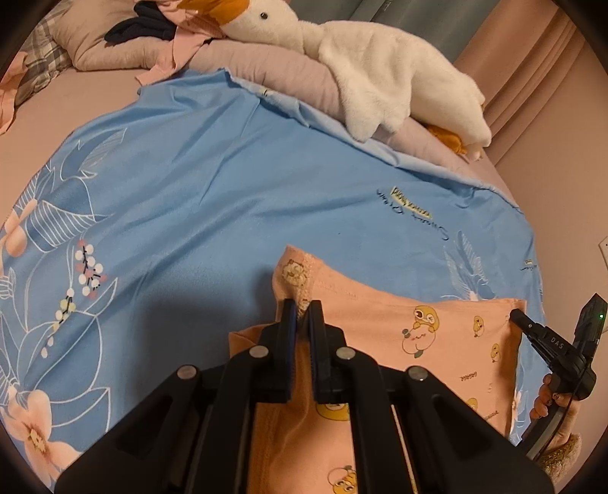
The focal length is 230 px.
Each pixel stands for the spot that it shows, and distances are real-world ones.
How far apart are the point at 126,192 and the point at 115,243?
5.0 centimetres

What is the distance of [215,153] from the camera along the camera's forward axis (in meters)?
0.217

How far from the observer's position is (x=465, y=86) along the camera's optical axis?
34.8 centimetres

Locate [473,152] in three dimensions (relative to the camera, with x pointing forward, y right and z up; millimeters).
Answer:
(491, 476, 273)

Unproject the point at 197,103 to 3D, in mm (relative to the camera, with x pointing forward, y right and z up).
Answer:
(247, -145, 197)

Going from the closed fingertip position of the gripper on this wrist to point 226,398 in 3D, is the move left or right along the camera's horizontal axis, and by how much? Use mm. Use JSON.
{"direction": "left", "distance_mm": 22}

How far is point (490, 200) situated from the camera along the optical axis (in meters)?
0.431

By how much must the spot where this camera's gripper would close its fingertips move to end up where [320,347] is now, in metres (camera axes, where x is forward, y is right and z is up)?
(-0.049, 0.006, -0.002)

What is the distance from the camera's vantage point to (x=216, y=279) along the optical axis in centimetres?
15.7

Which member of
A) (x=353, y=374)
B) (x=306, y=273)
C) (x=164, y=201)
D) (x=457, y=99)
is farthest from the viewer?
(x=457, y=99)

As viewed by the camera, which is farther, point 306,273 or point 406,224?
point 406,224

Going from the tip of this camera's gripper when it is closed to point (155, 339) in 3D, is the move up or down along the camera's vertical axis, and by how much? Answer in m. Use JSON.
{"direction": "down", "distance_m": 0.024}

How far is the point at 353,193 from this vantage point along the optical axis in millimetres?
259

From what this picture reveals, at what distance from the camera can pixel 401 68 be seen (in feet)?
1.004

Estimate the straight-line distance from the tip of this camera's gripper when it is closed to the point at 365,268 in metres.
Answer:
0.111

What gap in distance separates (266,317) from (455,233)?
1.212 ft

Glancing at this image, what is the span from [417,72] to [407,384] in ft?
1.685

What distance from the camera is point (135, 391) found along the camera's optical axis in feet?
0.318

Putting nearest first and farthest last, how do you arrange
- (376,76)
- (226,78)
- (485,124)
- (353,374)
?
(353,374)
(226,78)
(376,76)
(485,124)

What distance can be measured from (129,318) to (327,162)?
0.274 m

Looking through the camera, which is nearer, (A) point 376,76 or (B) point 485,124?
(A) point 376,76

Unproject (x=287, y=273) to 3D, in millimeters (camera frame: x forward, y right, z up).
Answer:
(124, -9, -13)

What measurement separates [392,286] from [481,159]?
2.718 ft

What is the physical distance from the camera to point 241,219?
7.34 inches

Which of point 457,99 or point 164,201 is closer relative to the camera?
point 164,201

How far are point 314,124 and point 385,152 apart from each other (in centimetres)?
13.6

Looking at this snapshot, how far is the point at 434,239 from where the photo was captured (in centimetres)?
31.2
